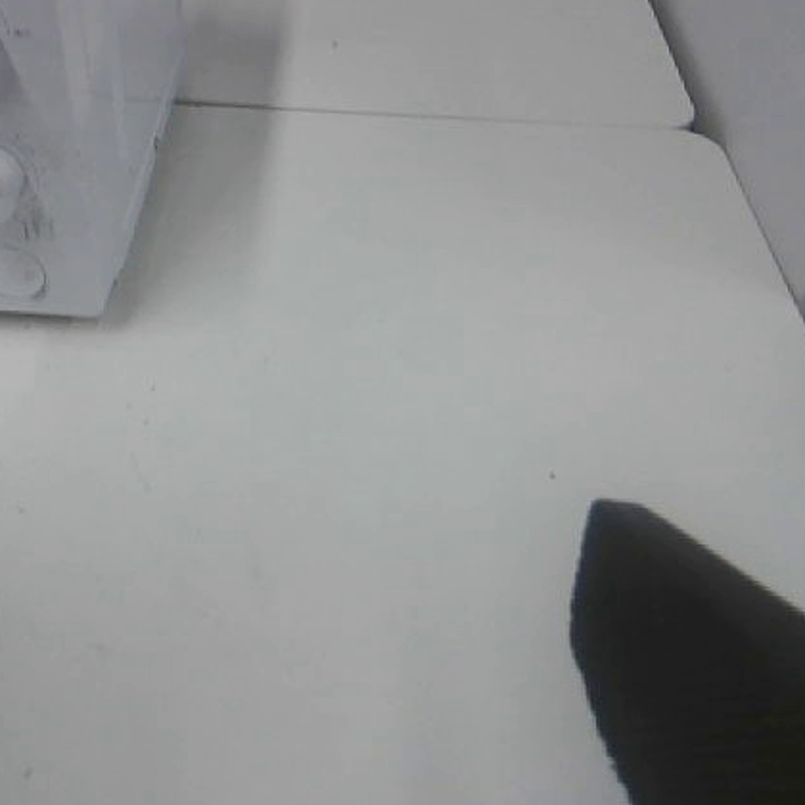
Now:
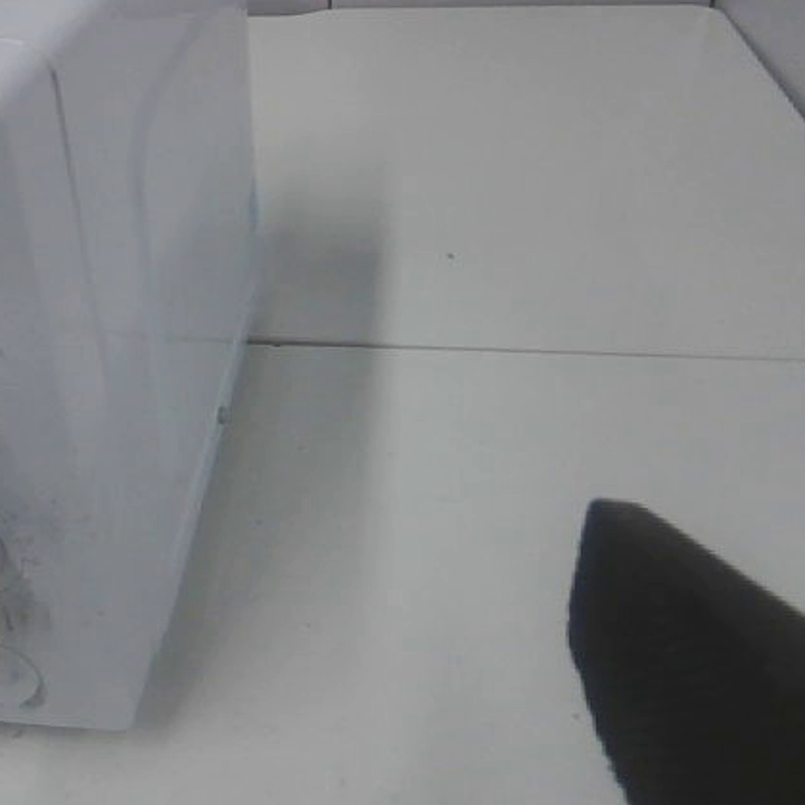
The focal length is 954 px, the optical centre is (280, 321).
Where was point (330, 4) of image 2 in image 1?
out of view
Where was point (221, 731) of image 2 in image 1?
[160, 326]
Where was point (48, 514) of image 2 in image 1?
[55, 150]
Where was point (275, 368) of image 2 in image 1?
[195, 120]
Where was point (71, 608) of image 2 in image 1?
[67, 221]
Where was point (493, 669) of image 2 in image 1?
[338, 295]
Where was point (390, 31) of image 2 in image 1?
out of view
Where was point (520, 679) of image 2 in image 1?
[354, 300]
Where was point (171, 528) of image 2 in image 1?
[124, 201]
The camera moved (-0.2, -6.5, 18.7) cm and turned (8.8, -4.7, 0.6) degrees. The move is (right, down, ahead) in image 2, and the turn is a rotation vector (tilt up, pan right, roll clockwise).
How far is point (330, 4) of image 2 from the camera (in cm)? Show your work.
Same point in image 1: out of view, so can't triangulate
Depth by eye ≈ 100.4 cm
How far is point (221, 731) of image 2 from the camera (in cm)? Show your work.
Same point in image 1: (160, 326)
Lens distortion: small
Without the rotation = (160, 326) rotated by (-8.8, 4.7, -0.6) degrees = (239, 474)
Shift in y = 474 - 731 = -257 px
Pixels from centre = 474 - 321 = 153 px
Depth = (focal length × move down - pixels from centre × move ahead) / shift = (954 × (-6.5) - 153 × 18.7) / (-257) = (-6201 - 2861.1) / (-257) = -9062.1 / (-257) = 35.3 cm
